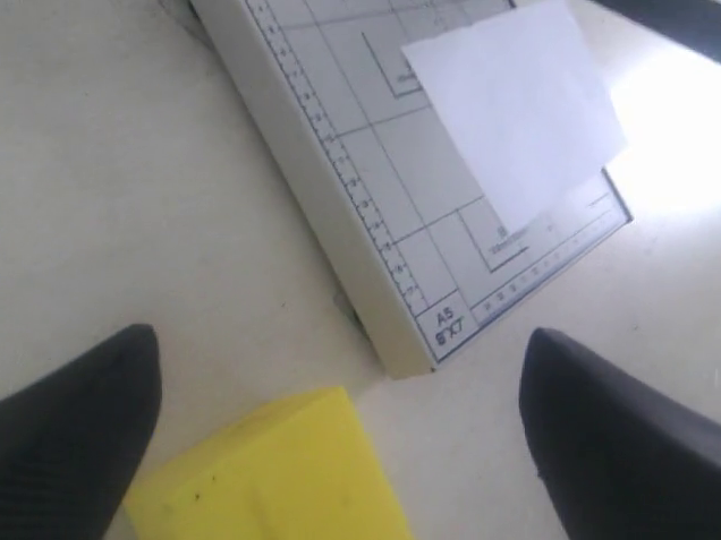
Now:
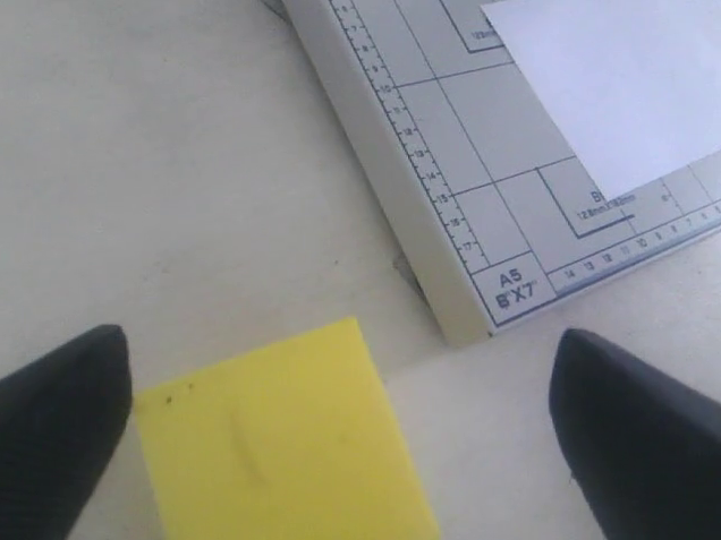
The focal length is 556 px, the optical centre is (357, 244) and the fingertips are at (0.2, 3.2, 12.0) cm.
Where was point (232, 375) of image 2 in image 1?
[249, 461]
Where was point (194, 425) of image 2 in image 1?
[223, 516]
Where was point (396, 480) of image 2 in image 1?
[396, 527]
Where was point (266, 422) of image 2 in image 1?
[284, 500]
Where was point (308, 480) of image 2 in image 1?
out of view
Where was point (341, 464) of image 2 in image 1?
[351, 524]
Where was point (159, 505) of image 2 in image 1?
out of view
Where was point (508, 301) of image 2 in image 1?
[444, 338]
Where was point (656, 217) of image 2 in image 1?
[544, 247]
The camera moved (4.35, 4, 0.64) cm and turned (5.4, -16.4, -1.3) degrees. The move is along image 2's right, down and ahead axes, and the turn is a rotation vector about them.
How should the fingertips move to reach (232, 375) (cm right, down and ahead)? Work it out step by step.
In image 1: (249, 461)
Lens distortion: small
Corrected for the turn = (249, 461) rotated by (-5.4, 16.4, 1.3) degrees = (403, 519)
Parallax in x = 403 - 232 = 171 px
Pixels from centre = 403 - 357 = 46 px
Depth = (focal length * move right - pixels from centre * move ahead) / parallax = (556 * 4.35 - 46 * 0.64) / 171 = (2418.6 - 29.44) / 171 = 2389.16 / 171 = 14.0 cm
Right of the camera = (x - centre x) * depth / focal length = (232 - 357) * 14.0 / 556 = -3.1 cm
Down from the camera = (y - centre y) * depth / focal length = (375 - 244) * 14.0 / 556 = 3.3 cm
Offset = (right, down, depth) - fingertips = (-3.1, 3.3, 14.0) - (0.2, 3.2, 12.0) = (-3.3, 0.1, 2.0) cm
Between the fingers? no
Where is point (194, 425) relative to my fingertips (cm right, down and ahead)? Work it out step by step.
In image 1: (223, 516)
Lens distortion: small
Corrected for the turn = (223, 516) rotated by (-5.4, 16.4, 1.3) degrees = (375, 574)
Parallax in x = 375 - 194 = 181 px
Pixels from centre = 375 - 357 = 18 px
Depth = (focal length * move right - pixels from centre * move ahead) / parallax = (556 * 4.35 - 18 * 0.64) / 181 = (2418.6 - 11.52) / 181 = 2407.08 / 181 = 13.3 cm
Right of the camera = (x - centre x) * depth / focal length = (194 - 357) * 13.3 / 556 = -3.9 cm
Down from the camera = (y - centre y) * depth / focal length = (425 - 244) * 13.3 / 556 = 4.3 cm
Offset = (right, down, depth) - fingertips = (-3.9, 4.3, 13.3) - (0.2, 3.2, 12.0) = (-4.1, 1.1, 1.3) cm
Between the fingers? maybe
